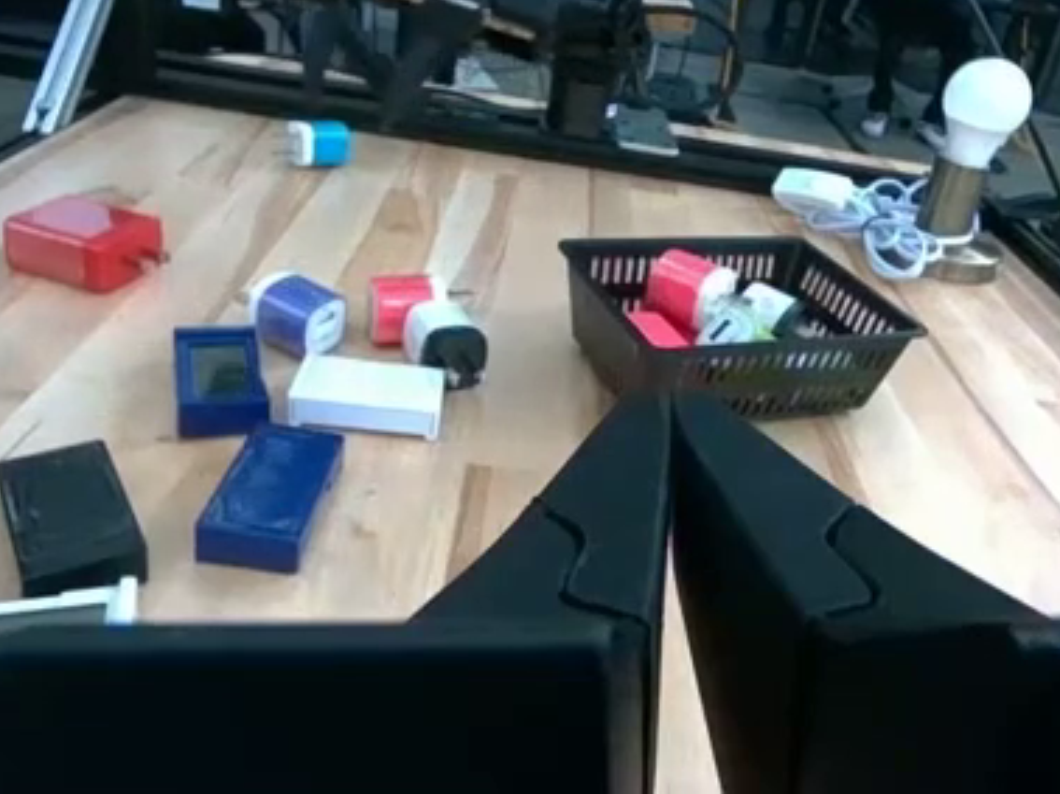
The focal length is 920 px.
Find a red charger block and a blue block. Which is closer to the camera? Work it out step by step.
Red charger block: pixel (82, 242), depth ≈ 43.8 cm
Blue block: pixel (276, 483), depth ≈ 32.1 cm
Depths: 32.1 < 43.8
Closer: blue block
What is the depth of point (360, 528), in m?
0.332
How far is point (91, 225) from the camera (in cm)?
45.2
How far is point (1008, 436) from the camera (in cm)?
47.4
